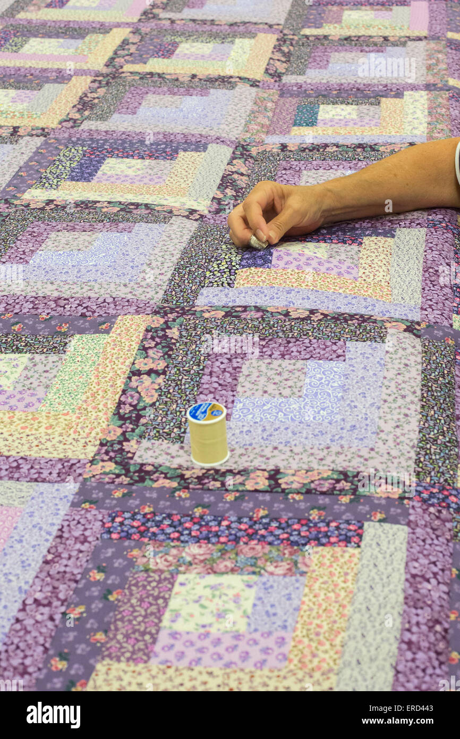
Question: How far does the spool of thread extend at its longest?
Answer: Around 0.053 metres.

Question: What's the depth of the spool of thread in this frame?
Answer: Around 0.952 metres.

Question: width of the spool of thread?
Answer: Around 0.029 metres.

